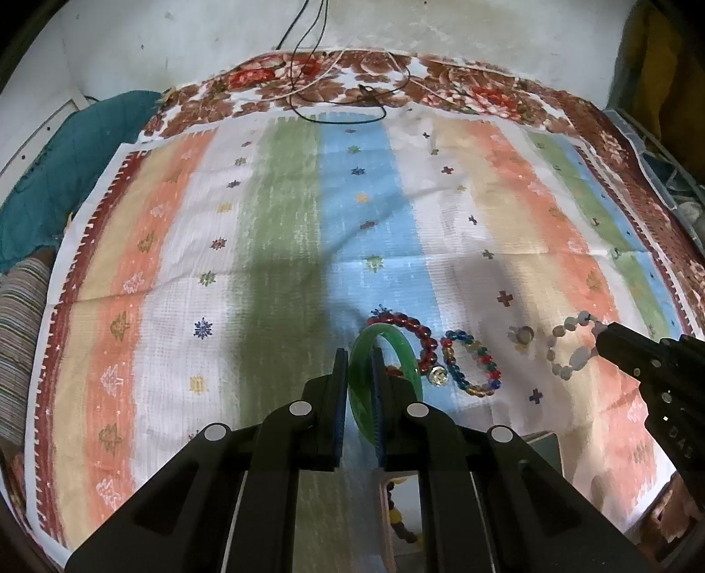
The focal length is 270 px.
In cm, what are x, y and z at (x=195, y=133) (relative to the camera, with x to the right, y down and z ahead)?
(-35.2, -34.4, 46.9)

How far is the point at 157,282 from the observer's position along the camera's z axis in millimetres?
280

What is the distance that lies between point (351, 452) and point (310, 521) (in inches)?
2.90

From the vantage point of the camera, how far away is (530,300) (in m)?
0.275

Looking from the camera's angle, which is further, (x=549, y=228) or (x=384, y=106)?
(x=384, y=106)

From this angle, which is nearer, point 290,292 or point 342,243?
point 290,292

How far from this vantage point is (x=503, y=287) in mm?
283

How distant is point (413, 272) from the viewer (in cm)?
29.3

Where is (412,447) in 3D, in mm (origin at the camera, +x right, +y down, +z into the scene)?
(17, 45, 66)

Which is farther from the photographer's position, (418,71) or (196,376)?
(418,71)

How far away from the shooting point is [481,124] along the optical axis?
507mm

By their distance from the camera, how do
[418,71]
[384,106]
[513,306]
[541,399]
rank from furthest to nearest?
[418,71] > [384,106] > [513,306] > [541,399]

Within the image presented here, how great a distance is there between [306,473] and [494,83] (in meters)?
0.995

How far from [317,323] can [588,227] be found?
19.82 inches

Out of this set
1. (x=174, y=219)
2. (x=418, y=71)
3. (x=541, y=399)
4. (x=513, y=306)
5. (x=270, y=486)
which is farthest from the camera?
(x=418, y=71)

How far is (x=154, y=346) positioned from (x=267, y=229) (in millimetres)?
196

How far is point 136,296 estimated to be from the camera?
10.57 inches

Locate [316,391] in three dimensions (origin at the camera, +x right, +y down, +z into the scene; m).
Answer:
(-0.013, 0.037, 0.091)

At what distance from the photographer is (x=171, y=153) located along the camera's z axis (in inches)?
17.09

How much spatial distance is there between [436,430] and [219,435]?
0.203 feet

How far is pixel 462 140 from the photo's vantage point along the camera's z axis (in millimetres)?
453

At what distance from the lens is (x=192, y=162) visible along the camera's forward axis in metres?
0.409

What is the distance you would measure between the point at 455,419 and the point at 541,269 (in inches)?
8.91
